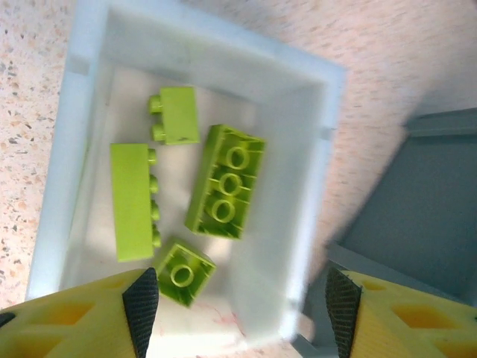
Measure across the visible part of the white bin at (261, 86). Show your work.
Physical span ≈ 12.1 cm
Edges: (50, 160), (318, 207)
Span in pixels = sqrt((318 - 50)^2 + (207 - 160)^2) = 272 px
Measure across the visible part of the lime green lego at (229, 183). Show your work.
Physical span ≈ 3.5 cm
Edges: (198, 175), (252, 190)
Span in pixels = sqrt((252 - 198)^2 + (190 - 175)^2) = 56 px
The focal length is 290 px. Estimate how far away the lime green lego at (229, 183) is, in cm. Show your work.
Distance from the camera = focal length * physical span / span in pixels = 290 * 3.5 / 56 = 18.1 cm
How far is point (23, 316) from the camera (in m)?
0.061
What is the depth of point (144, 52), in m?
0.148
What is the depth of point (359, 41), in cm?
24.5
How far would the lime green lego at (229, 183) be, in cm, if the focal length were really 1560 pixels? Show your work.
Distance from the camera = focal length * physical span / span in pixels = 1560 * 3.5 / 56 = 97.5 cm
